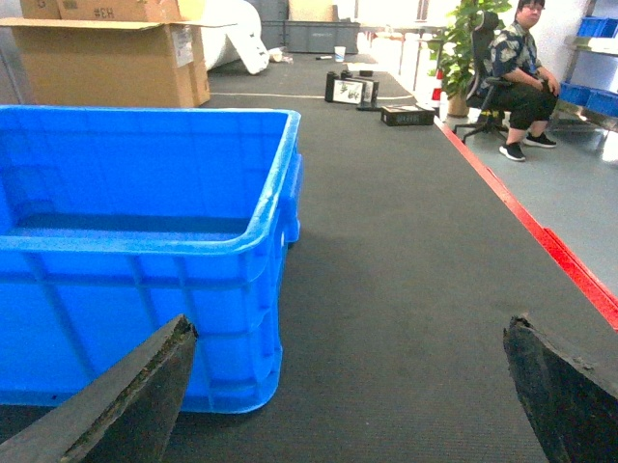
How far into the scene is the surface at (348,207), counting from the camera?
[A] 650 millimeters [B] 358 millimeters [C] 197 millimeters
Answer: A
How far away from the viewer does the surface at (159,253) sit?
[A] 221 millimeters [B] 377 millimeters [C] 129 millimeters
Answer: A
What distance separates the surface at (18,55) from the surface at (70,327)?
[A] 5088 millimeters [B] 3244 millimeters [C] 2069 millimeters [D] 1319 millimeters
Answer: D
How far off is the surface at (268,338) from whoever took this picture?
[A] 296 millimeters [B] 143 millimeters
Answer: A
What's the camera depth reading for the surface at (372,331)?
[A] 279 millimeters [B] 136 millimeters [C] 194 millimeters [D] 400 millimeters
Answer: D
Now find how far the surface at (268,338) is from the surface at (189,168).
[A] 984 millimeters [B] 321 millimeters [C] 562 millimeters [D] 1723 millimeters
Answer: B
